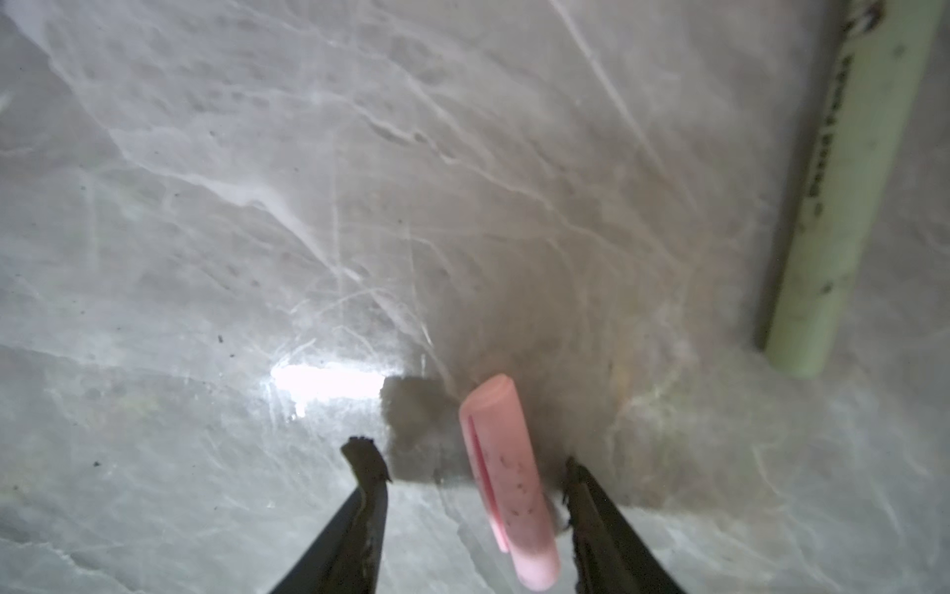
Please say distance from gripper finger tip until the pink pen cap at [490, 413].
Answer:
about 2.5 cm
